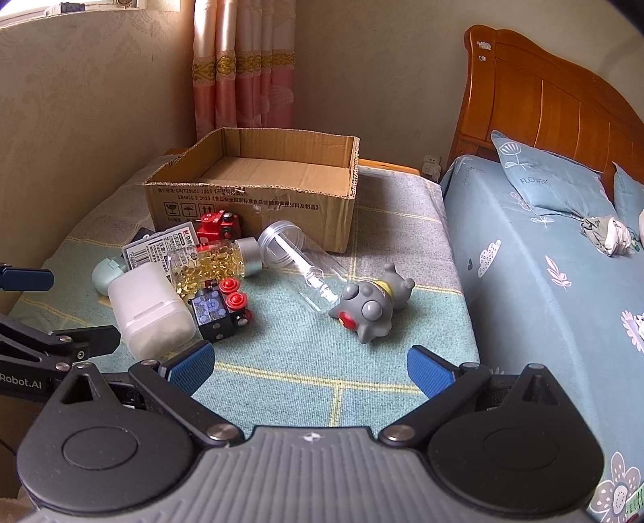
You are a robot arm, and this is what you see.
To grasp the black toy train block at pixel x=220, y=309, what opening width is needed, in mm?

That'd be about 49 mm.

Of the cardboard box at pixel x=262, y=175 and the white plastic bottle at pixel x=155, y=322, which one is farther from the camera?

The cardboard box lies farther out.

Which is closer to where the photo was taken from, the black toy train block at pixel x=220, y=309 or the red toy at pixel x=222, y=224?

The black toy train block is closer to the camera.

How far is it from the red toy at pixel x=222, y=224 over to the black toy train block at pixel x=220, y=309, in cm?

Close to 10.4 cm.

